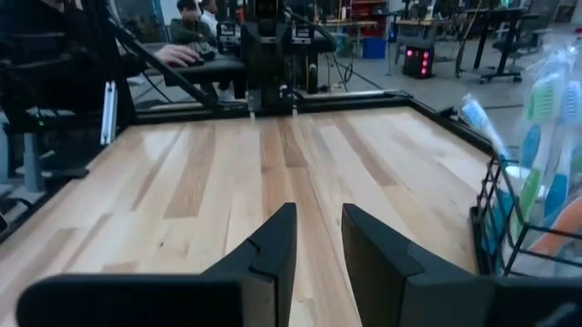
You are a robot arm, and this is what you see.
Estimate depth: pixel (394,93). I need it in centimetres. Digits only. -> 83.9
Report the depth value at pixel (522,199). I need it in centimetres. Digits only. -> 23.0
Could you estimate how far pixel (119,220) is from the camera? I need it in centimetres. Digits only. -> 39.1
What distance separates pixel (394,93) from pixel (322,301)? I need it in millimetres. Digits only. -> 706
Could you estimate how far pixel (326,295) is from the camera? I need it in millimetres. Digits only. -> 279
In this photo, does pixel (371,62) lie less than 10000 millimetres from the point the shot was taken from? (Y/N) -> Y
